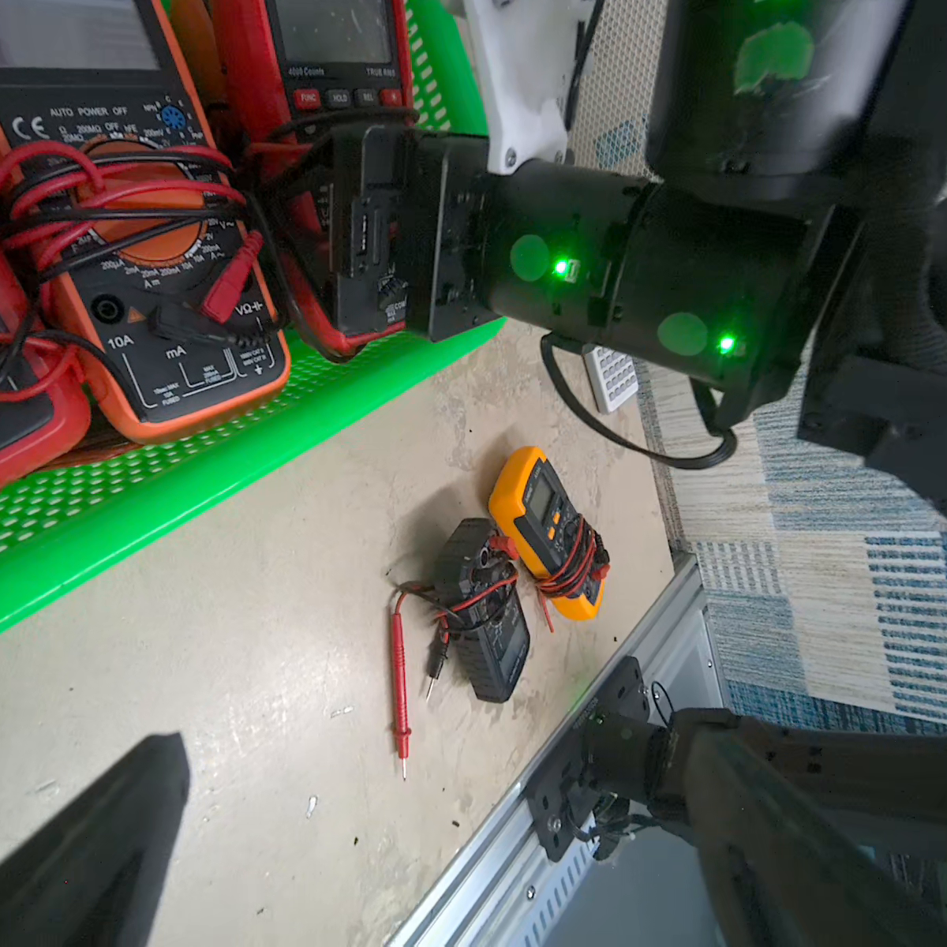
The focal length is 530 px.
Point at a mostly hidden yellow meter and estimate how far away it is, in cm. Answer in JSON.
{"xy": [552, 534], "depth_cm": 41.9}
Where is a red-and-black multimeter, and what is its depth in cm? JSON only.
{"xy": [52, 70], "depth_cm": 17.8}
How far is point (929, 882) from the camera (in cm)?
43.0
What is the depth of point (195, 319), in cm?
19.7
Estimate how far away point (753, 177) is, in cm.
12.4
